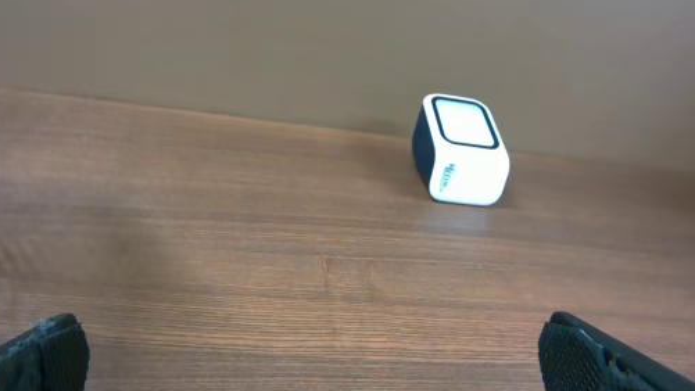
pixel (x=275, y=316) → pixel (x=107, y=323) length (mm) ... 113
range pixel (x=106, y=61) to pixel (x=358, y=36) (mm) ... 325
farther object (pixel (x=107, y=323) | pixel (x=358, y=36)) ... pixel (x=358, y=36)
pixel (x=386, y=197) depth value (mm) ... 505
